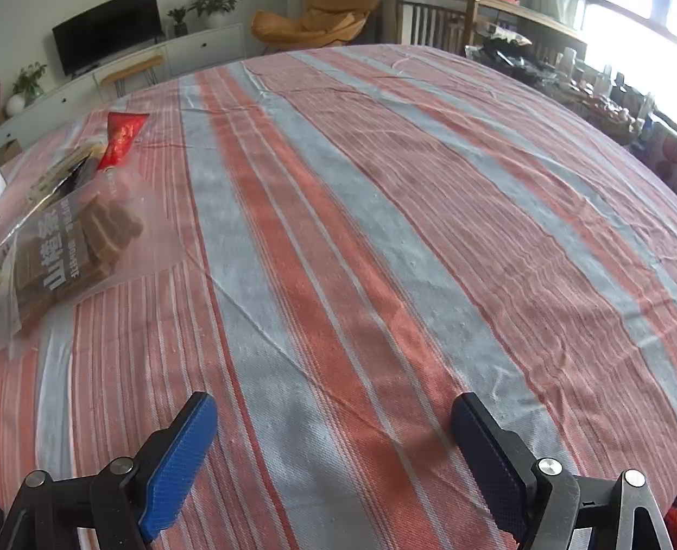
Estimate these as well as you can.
which one closer to camera, the bar bag near x=74, y=252 or the spot at pixel x=530, y=245?
Answer: the bar bag near x=74, y=252
Depth check: which is nearer the camera, the spot at pixel x=81, y=93 or the spot at pixel x=513, y=68?
Answer: the spot at pixel x=513, y=68
Is the spot at pixel x=139, y=141 out past 60 cm from the camera? (Y/N)
Answer: N
Distance of the spot at pixel x=513, y=68 relative to the bar bag near x=74, y=252? Answer in cm.
Answer: ~89.0 cm
